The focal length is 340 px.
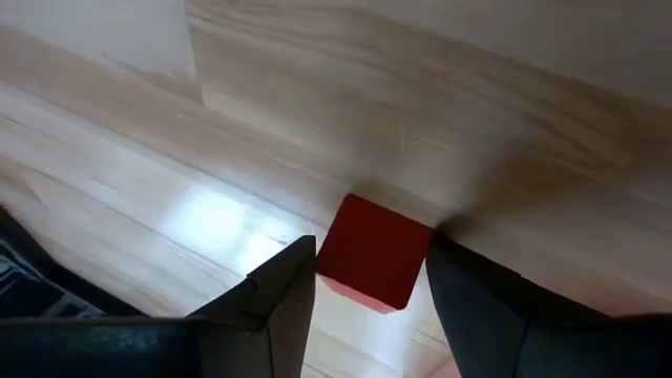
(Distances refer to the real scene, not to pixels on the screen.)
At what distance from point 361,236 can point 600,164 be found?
58 mm

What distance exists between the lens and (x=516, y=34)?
56 millimetres

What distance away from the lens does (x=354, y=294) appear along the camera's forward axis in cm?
10.0

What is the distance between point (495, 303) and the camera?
0.067 m

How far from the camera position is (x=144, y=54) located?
9.3 centimetres

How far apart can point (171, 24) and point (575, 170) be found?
0.097 meters

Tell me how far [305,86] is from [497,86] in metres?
0.041

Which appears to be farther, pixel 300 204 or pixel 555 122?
pixel 300 204

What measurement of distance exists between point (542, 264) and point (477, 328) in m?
0.028

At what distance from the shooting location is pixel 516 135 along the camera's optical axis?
68mm

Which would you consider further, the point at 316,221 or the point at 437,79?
the point at 316,221

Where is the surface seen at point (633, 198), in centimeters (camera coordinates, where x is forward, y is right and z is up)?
(6.7, 5.9, -0.1)

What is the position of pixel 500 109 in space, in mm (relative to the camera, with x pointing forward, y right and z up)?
(65, 31, 16)

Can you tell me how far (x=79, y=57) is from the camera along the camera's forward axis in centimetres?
10.5

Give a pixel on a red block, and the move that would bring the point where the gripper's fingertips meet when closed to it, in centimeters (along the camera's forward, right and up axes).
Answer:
[375, 250], offset (-1.2, 0.0, 0.3)

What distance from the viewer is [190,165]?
0.122 meters

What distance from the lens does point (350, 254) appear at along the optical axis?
0.319 feet

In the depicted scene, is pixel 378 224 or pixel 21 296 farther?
pixel 21 296
